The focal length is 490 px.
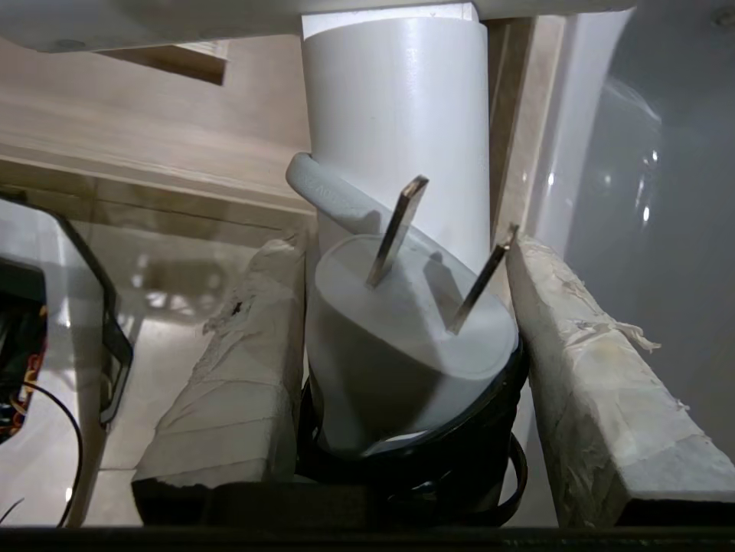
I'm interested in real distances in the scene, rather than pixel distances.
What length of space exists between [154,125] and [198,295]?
419 mm

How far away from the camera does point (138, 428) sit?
107.4cm

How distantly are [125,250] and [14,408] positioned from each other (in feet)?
1.17

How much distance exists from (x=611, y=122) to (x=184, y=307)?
1.07m

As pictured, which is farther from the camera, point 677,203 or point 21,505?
point 677,203

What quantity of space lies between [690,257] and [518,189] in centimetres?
72.3

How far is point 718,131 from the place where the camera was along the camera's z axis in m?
1.10

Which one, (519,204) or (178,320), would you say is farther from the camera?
(178,320)

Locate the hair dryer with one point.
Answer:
(398,130)

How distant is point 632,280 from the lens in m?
1.27

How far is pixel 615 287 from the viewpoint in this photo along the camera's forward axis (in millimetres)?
1261

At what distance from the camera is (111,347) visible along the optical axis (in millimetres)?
867

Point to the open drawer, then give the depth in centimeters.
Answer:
[106, 146], 78.0 centimeters

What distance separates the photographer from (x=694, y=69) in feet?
3.35

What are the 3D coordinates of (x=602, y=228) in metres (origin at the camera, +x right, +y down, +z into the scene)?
(0.579, -0.119, 1.219)

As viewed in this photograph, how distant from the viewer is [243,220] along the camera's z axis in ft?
3.65

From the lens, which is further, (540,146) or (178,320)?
(178,320)

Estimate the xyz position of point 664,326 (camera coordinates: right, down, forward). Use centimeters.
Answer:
(72.8, 12.3, 120.7)

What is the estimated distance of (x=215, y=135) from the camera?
2.748ft
